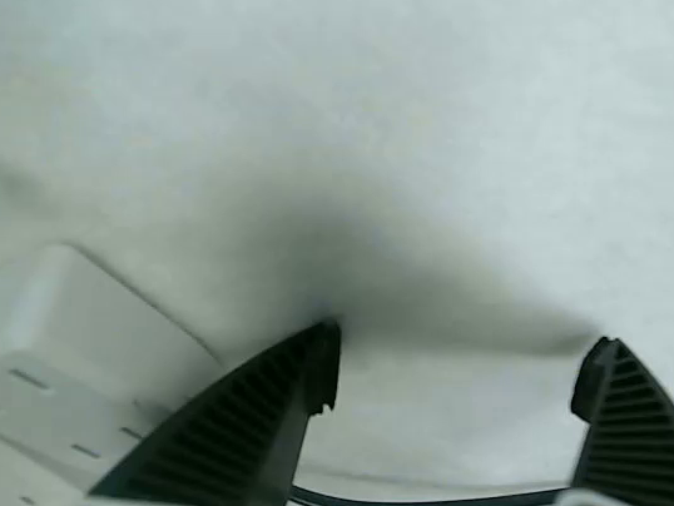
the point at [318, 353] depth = 12 centimetres
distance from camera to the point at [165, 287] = 12 centimetres
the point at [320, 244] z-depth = 11 centimetres
